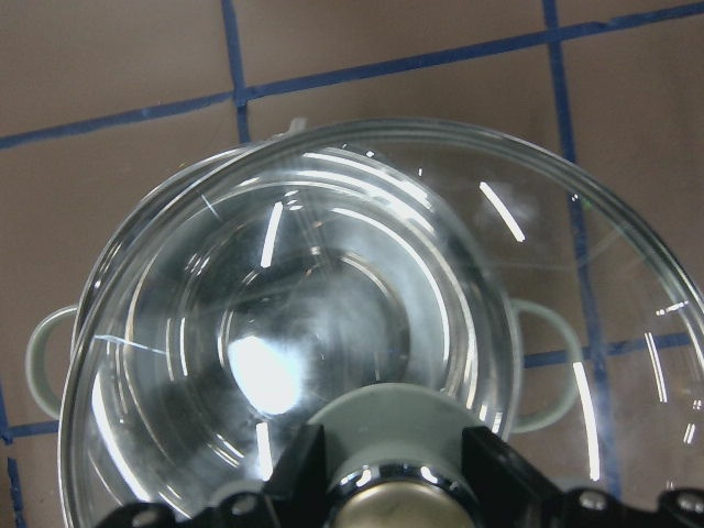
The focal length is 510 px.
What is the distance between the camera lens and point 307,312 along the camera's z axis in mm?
256

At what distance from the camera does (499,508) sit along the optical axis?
0.400 ft

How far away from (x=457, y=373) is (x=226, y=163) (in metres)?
0.150

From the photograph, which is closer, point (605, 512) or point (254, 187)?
point (605, 512)

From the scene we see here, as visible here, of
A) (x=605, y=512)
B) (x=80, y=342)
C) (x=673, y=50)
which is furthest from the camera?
(x=673, y=50)

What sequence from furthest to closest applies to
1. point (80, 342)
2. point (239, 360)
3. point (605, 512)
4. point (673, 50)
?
point (673, 50), point (239, 360), point (80, 342), point (605, 512)

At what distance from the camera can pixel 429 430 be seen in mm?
148

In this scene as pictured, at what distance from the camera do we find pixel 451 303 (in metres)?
0.249

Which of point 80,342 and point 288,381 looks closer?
point 80,342

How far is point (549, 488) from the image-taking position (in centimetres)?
10.8

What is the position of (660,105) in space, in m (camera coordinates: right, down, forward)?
(0.222, -0.114, 0.372)

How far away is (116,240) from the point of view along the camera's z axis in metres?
0.207

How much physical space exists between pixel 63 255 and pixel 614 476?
46.7 cm

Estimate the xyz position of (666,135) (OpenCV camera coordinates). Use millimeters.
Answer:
(226, -92, 372)

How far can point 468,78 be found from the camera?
1.258 ft

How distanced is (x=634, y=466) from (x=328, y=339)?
0.279 metres

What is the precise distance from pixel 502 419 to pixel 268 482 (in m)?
0.173

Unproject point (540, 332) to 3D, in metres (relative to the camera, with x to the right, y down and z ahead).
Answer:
(0.137, 0.054, 0.383)

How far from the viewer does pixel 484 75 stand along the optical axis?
38.2cm

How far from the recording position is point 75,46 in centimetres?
41.0

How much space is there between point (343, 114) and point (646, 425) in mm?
327

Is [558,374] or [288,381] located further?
[558,374]

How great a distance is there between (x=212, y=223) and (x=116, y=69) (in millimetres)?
267
